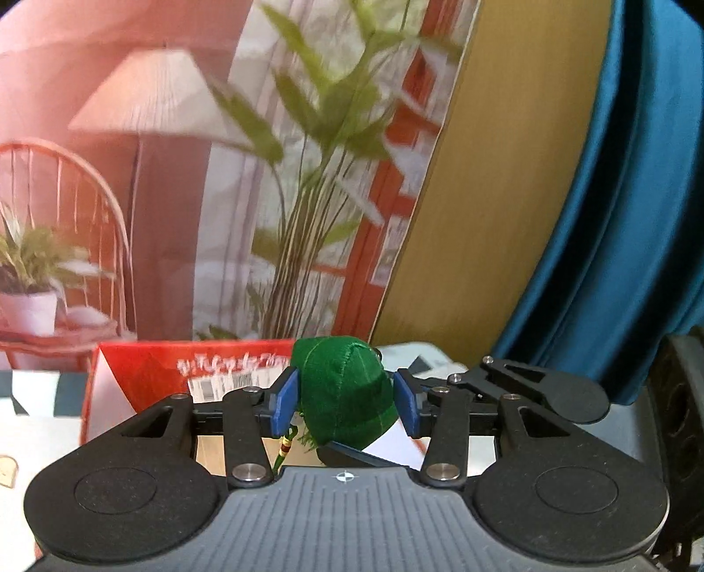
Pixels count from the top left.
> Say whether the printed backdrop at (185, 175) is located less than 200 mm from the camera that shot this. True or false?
False
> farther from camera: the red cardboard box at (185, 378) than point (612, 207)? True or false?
False
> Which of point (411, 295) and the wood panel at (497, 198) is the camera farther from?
point (411, 295)
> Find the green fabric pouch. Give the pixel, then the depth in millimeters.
(343, 389), 138 mm
